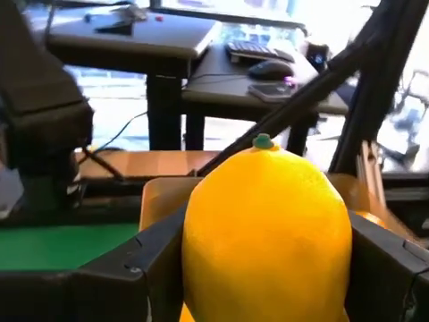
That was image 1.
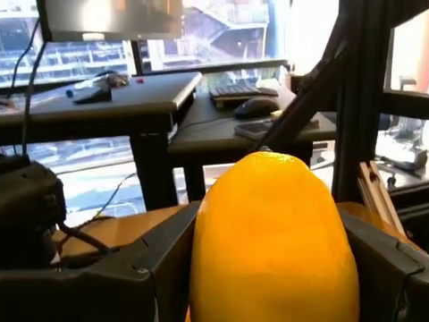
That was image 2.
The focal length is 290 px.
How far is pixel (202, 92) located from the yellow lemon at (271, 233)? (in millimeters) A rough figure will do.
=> 1029
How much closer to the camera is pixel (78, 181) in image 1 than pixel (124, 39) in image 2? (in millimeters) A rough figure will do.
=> 363
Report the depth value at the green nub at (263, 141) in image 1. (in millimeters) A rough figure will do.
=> 87
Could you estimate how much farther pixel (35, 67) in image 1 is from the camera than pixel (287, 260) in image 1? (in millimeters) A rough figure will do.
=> 202
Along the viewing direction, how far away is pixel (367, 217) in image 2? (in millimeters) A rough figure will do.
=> 291
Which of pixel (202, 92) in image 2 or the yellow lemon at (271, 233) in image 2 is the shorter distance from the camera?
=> yellow lemon at (271, 233) in image 2
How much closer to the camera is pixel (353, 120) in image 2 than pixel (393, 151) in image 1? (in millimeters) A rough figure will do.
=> 2081
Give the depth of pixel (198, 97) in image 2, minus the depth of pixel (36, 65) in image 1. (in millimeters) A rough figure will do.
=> 711
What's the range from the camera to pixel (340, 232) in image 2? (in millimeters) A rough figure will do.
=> 72
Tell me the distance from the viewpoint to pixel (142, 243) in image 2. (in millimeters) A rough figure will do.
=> 71
